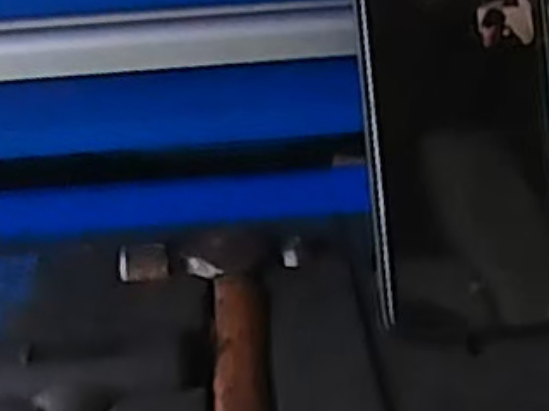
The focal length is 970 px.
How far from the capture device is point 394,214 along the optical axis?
1.308 feet

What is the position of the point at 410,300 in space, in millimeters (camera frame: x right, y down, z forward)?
(56, 39, 400)

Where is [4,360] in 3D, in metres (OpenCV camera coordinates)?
(-0.109, 0.063, 0.392)

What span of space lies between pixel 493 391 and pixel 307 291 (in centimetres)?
10.0

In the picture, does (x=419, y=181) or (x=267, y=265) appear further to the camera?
(x=267, y=265)

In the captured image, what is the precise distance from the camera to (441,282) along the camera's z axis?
40.2 cm

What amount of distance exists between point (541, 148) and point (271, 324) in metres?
0.135

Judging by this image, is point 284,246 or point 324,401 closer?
point 324,401

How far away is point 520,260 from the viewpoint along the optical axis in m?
0.404

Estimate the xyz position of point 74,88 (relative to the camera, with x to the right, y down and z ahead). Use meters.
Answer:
(-0.095, -0.056, 0.458)

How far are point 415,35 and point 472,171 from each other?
0.200ft

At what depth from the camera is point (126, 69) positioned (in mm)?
455

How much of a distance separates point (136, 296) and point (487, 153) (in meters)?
0.167

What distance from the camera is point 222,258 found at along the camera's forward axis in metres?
0.456

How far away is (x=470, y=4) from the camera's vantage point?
401 millimetres

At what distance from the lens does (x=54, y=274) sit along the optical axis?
1.514ft

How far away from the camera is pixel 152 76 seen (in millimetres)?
456

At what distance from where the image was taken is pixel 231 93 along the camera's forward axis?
1.488ft

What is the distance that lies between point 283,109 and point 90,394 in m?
0.158

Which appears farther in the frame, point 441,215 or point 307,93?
point 307,93

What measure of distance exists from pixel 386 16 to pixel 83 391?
0.639 ft
